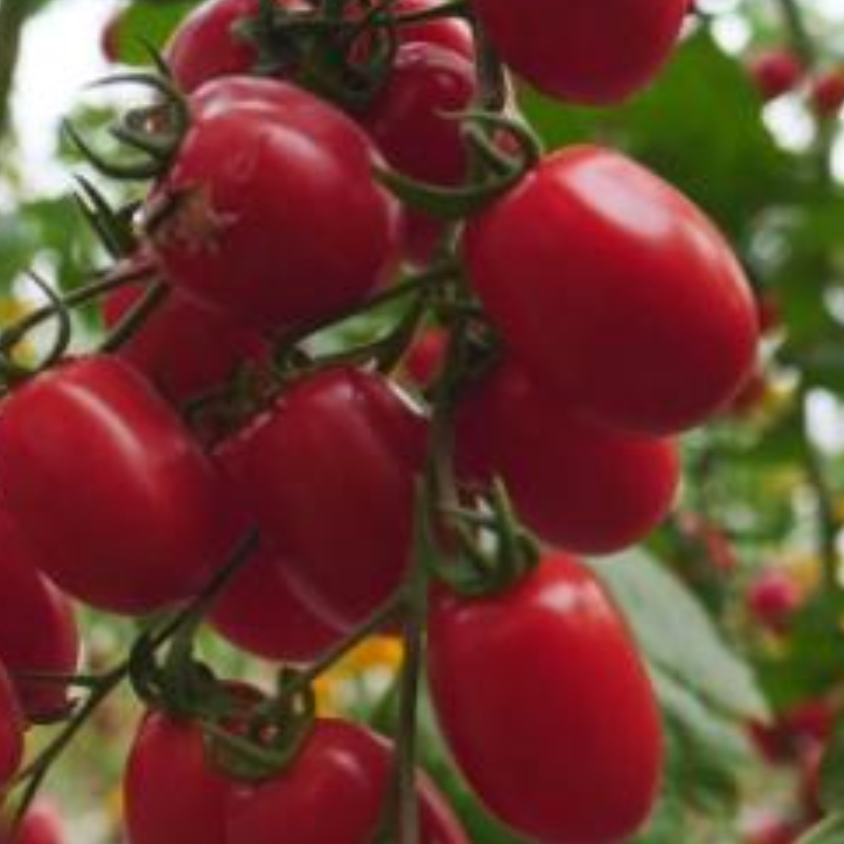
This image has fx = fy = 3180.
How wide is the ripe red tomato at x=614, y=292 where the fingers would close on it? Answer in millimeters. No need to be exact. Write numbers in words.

Twenty-eight millimetres.

